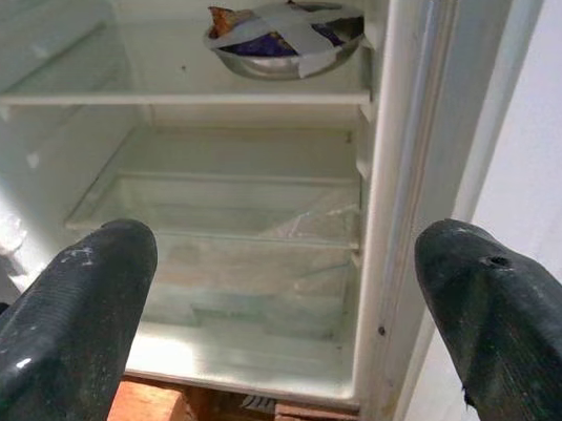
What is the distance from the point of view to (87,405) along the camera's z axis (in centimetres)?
6.7

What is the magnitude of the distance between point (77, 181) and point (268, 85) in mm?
320

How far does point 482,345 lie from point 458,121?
0.179 m

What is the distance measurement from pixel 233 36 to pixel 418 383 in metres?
0.368

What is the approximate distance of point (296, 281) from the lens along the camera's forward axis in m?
0.551

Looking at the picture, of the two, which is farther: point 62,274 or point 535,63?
point 535,63

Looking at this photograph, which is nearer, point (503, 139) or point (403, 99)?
point (503, 139)

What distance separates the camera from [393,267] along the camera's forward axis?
331 millimetres

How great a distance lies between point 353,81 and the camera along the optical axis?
0.390 metres

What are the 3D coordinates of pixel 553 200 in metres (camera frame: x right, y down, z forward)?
(0.118, -0.005, 0.192)

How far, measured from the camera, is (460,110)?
0.226 metres

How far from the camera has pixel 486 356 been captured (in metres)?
0.075

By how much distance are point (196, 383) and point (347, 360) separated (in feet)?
0.725

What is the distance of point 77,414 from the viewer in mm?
64

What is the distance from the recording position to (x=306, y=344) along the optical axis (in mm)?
630

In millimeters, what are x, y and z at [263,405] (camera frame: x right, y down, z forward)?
(-35, 375, 814)

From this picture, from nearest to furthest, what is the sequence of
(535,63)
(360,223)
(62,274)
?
(62,274)
(535,63)
(360,223)
